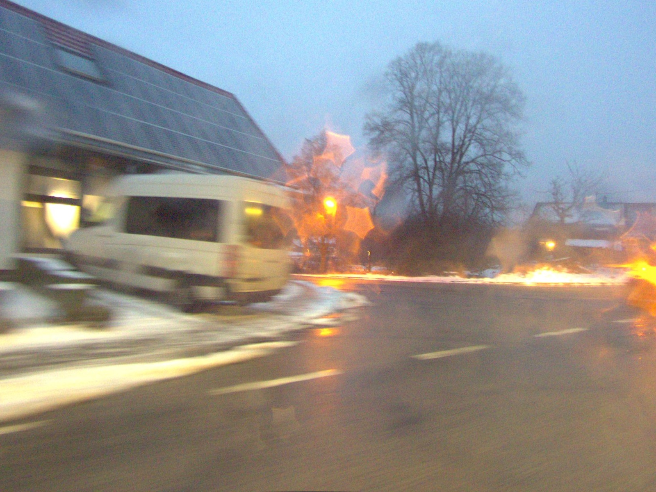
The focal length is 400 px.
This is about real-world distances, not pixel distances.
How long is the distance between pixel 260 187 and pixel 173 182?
5.90 feet

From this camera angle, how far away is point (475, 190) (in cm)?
3772

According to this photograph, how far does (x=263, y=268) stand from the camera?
781 centimetres

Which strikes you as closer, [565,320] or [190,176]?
[190,176]

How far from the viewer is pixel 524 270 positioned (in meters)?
25.6

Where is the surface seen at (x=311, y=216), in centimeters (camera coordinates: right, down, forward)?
(-151, -260, 3704)

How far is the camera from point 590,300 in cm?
1175

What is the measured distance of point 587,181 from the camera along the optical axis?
32577mm

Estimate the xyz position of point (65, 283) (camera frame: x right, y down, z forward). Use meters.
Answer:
(-3.80, 0.53, 5.72)

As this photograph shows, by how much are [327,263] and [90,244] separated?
27.9m

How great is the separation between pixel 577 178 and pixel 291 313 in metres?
32.2

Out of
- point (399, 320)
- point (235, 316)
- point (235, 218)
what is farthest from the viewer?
point (399, 320)

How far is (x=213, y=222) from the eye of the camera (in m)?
7.13

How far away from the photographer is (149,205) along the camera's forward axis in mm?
8083

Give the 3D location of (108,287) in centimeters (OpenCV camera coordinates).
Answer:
(-502, 91, 906)

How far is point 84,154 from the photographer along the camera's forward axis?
34.4 ft

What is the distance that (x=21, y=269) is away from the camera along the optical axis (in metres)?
7.96

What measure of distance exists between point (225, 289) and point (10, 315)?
307cm

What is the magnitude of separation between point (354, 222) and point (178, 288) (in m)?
32.4

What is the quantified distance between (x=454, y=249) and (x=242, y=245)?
24913mm

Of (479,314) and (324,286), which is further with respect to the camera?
(324,286)

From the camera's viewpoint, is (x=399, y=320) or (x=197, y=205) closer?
(x=197, y=205)

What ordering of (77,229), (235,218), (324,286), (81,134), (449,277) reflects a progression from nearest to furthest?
(235,218)
(77,229)
(81,134)
(324,286)
(449,277)
